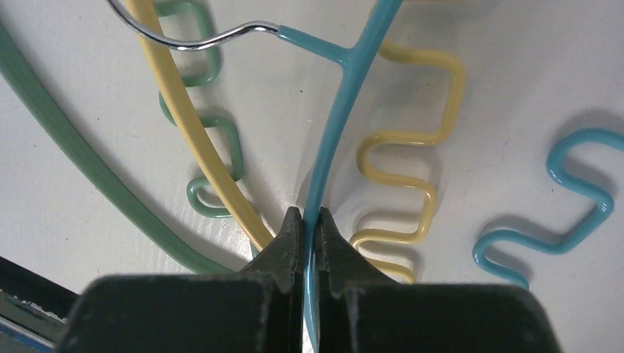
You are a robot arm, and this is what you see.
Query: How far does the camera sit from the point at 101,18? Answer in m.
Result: 0.135 m.
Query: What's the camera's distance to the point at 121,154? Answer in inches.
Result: The point at 121,154 sits about 6.5 in away.
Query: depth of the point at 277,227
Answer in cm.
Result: Estimated at 16.2 cm.
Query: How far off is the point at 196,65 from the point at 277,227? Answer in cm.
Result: It comes to 8.4 cm.
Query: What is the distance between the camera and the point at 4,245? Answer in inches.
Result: That's 9.1 in.
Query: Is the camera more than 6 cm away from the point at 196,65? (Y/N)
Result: Y
